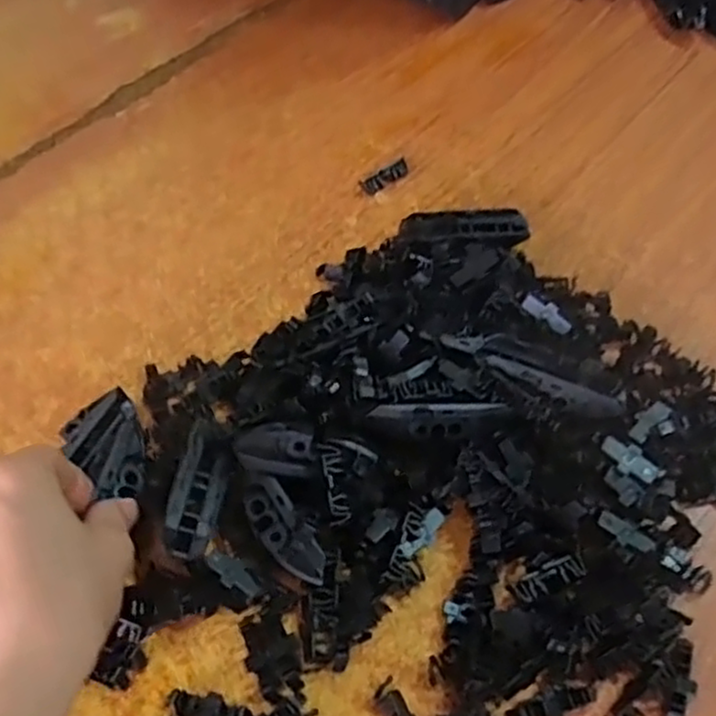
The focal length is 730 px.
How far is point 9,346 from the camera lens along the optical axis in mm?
399

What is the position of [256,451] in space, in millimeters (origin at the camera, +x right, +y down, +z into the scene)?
(-45, 42, 325)

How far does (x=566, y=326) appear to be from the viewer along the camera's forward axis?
0.364 meters

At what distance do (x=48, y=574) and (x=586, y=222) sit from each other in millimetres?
348

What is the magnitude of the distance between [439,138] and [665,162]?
0.475ft

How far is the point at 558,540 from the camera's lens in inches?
12.73

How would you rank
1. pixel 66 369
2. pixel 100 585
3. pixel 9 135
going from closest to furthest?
1. pixel 100 585
2. pixel 66 369
3. pixel 9 135

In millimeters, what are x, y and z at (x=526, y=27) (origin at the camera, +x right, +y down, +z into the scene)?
(129, -253, 559)

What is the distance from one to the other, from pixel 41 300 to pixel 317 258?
0.159 m

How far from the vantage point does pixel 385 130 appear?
19.54 inches

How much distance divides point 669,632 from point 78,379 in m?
0.306

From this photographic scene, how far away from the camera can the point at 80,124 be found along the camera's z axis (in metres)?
0.508

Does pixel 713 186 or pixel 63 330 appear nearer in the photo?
pixel 63 330

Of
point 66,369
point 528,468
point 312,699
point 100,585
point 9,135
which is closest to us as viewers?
point 100,585

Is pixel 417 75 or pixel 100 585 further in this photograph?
pixel 417 75

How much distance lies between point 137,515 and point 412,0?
442mm

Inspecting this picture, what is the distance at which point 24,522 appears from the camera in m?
0.243

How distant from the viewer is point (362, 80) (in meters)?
0.525

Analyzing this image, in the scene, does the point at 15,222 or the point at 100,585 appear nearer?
the point at 100,585

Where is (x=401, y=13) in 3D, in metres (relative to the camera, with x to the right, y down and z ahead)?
(0.034, -0.266, 0.562)

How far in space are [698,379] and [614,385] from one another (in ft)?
0.198

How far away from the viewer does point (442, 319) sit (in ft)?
1.206

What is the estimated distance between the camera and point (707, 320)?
0.396m
